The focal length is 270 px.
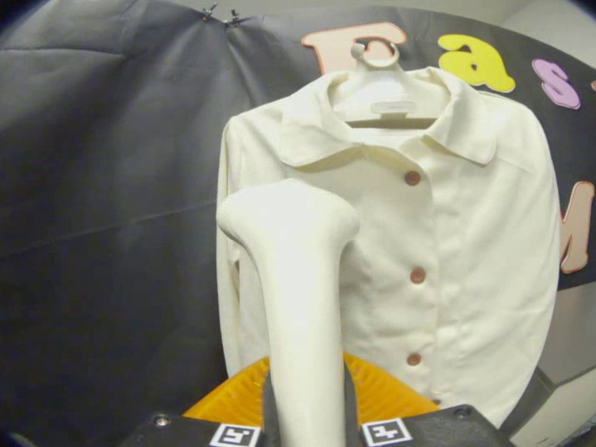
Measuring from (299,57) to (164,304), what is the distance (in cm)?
73.7

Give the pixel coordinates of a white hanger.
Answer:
(381, 97)

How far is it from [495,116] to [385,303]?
27.7 centimetres

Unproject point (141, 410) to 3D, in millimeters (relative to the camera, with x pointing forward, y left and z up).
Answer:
(297, 282, -357)

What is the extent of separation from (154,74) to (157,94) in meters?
0.07

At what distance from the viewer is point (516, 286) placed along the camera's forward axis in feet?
0.68

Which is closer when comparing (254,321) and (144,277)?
(254,321)

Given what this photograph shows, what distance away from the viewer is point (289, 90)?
24.39 inches

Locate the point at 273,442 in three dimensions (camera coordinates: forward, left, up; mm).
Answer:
(57, 9, -77)

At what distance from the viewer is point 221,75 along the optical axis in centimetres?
57.8

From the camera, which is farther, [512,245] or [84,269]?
[84,269]

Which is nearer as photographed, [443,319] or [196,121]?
[443,319]

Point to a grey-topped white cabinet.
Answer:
[593,357]

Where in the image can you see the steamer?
(298, 332)

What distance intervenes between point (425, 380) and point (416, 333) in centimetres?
7.0

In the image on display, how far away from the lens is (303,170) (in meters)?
0.27

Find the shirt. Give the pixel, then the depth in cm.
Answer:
[439,250], 23.8 cm

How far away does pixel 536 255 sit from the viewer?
7.99 inches

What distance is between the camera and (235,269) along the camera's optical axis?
30.6cm

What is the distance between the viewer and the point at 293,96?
0.979 feet

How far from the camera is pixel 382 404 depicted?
7.5 centimetres
